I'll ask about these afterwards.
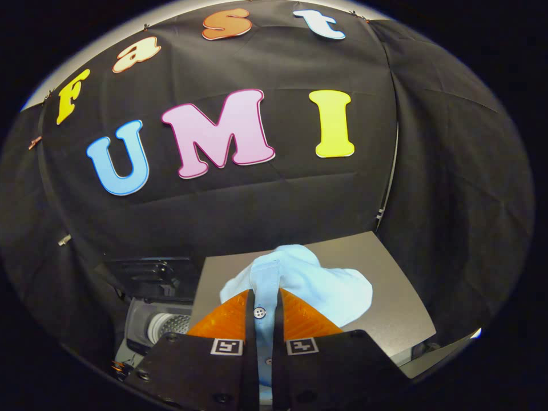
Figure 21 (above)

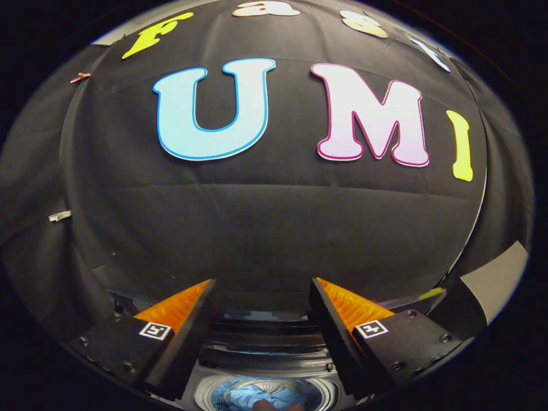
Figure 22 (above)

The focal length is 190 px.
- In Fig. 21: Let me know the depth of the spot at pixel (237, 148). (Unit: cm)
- ~60.9 cm
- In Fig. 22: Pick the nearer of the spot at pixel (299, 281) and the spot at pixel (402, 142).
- the spot at pixel (402, 142)
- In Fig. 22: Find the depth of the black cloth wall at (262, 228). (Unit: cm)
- ~45.6 cm
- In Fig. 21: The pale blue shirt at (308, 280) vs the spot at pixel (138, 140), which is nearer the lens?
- the pale blue shirt at (308, 280)
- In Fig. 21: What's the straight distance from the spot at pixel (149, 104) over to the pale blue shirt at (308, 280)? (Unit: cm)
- ~75.3 cm
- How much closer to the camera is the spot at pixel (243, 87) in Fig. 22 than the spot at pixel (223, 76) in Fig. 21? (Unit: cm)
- 11.7 cm
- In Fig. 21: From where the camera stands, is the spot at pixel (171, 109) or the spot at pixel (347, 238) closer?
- the spot at pixel (347, 238)
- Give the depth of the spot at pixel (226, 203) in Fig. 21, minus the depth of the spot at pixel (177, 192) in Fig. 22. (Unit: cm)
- 27.5 cm
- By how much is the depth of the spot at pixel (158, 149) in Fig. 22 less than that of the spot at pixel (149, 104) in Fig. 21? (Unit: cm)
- 7.2 cm
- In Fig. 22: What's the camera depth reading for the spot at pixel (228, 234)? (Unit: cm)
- ~46.1 cm
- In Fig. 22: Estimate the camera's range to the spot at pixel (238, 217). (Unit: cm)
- ~44.7 cm
